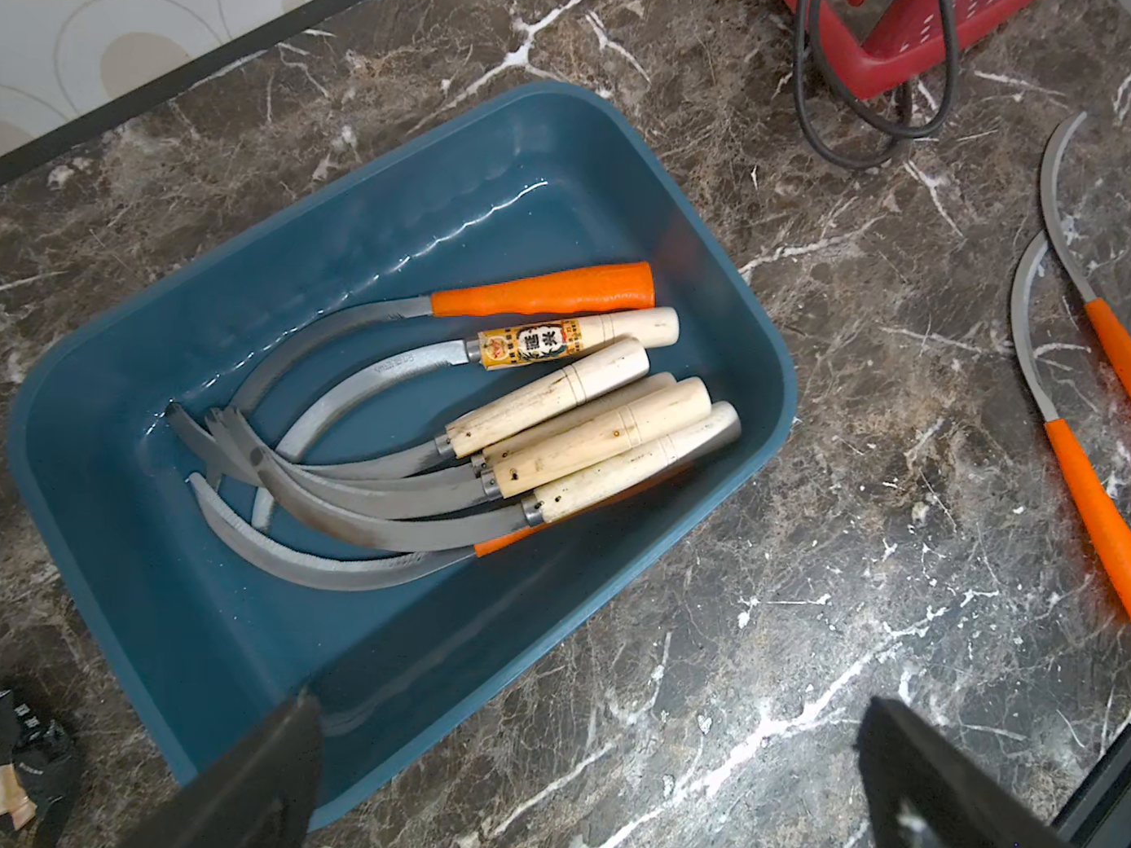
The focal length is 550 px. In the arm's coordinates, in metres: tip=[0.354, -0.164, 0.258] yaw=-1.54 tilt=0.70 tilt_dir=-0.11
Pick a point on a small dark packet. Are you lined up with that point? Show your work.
Small dark packet: pixel (4, 752)
Going straight down, the gripper lands at: (550, 611)
Error right in the picture ≈ -0.268 m
Error up in the picture ≈ -0.061 m
Picture right, in the arm's axes = (cos(yaw), sin(yaw)) = (cos(-1.54), sin(-1.54)) = (0.031, -1.000)
Picture up, in the arm's axes = (-sin(yaw), cos(yaw)) = (1.000, 0.031)
Move = error right × picture right + error up × picture up = -0.268 × (0.031, -1.000) + (-0.061) × (1.000, 0.031) = (-0.069, 0.266) m
Target = tip + move = (0.354, -0.164) + (-0.069, 0.266) = (0.285, 0.102) m
Distance to move = √((-0.069)² + 0.266²) = 0.275 m
Lined up (within 0.02 m)? 0.275 ≥ 0.02, so no
